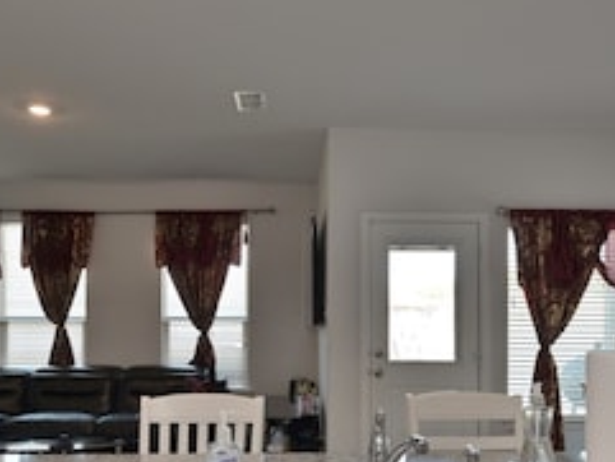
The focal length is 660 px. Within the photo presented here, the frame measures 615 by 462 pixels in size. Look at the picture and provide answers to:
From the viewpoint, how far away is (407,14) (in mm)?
3040

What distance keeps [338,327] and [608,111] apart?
2.30 meters

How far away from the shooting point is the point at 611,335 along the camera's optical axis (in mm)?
4784

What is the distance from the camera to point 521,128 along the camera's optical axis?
15.9ft

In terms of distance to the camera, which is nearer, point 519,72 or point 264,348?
point 519,72

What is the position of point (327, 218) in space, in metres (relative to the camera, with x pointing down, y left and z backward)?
(-0.06, -0.16, -4.88)

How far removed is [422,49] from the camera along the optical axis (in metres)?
3.41

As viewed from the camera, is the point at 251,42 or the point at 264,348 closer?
the point at 251,42

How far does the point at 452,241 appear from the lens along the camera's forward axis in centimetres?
480

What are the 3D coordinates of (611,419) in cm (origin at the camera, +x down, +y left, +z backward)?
(39, -62, -129)

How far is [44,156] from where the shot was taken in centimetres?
548

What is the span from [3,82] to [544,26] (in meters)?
2.89

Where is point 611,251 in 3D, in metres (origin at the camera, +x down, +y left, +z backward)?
(0.18, -2.25, -4.85)

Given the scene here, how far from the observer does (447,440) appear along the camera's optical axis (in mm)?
1993

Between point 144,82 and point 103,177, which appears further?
point 103,177

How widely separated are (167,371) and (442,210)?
2.73m

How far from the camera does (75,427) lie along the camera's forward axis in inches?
199

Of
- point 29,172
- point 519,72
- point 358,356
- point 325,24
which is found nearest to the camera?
point 325,24

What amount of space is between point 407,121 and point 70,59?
7.17ft

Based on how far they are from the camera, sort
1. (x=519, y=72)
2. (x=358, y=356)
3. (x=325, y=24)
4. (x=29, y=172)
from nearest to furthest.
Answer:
1. (x=325, y=24)
2. (x=519, y=72)
3. (x=358, y=356)
4. (x=29, y=172)

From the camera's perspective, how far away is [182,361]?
6121mm

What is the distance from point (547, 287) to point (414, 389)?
1229mm

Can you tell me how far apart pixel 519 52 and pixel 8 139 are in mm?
3610
